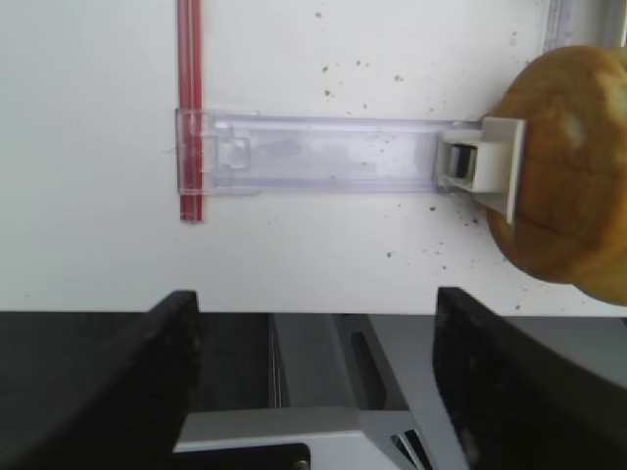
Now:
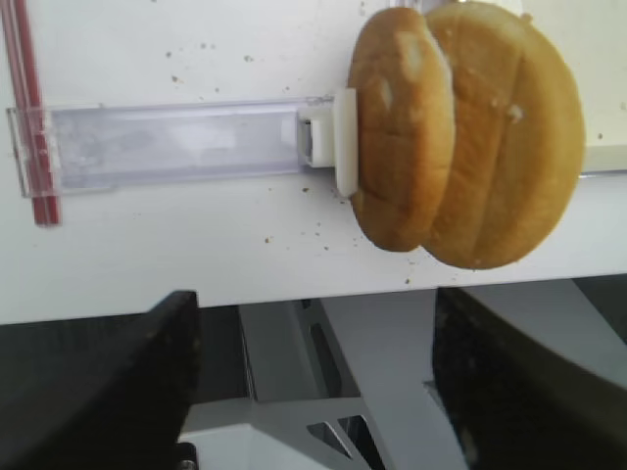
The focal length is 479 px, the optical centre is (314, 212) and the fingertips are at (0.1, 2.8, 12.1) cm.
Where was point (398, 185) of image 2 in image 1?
[584, 220]
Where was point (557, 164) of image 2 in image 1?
out of view
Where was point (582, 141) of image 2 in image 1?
out of view
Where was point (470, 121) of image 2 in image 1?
out of view
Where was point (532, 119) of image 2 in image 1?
out of view
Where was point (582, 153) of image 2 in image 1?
out of view
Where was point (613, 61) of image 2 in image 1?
out of view
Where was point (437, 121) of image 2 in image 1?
out of view
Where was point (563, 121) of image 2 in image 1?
out of view
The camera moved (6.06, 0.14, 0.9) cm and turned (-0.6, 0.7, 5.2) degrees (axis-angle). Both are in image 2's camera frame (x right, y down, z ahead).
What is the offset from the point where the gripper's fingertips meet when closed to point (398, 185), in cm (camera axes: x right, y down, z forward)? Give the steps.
In image 1: (584, 220)
Lens distortion: small
Without the rotation = (584, 220) rotated by (0.6, -0.7, -5.2) degrees = (576, 191)
Parallax in x = 576 − 398 = 178 px
Pixels from centre = 576 − 314 = 262 px
Depth = (focal length × move right − pixels from centre × move ahead) ÷ parallax = (479 × 6.06 − 262 × 0.9) ÷ 178 = (2902.74 − 235.8) ÷ 178 = 2666.94 ÷ 178 = 15.0 cm
Right of the camera = (x − centre x) × depth ÷ focal length = (398 − 314) × 15.0 ÷ 479 = 2.6 cm
Down from the camera = (y − centre y) × depth ÷ focal length = (185 − 212) × 15.0 ÷ 479 = -0.8 cm
From the fingertips = (right, down, depth) − fingertips = (2.6, -0.8, 15.0) − (0.1, 2.8, 12.1) = (2.5, -3.6, 2.9) cm
Between the fingers? no
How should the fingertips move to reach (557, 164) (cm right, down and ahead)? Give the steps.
In image 1: out of view, so can't triangulate
Estimated depth ≈ 14.2 cm
Right of the camera = (x − centre x) × depth ÷ focal length = (557 − 314) × 14.2 ÷ 479 = 7.2 cm
Down from the camera = (y − centre y) × depth ÷ focal length = (164 − 212) × 14.2 ÷ 479 = -1.4 cm
From the fingertips = (right, down, depth) − fingertips = (7.2, -1.4, 14.2) − (0.1, 2.8, 12.1) = (7.1, -4.2, 2.1) cm
Between the fingers? no
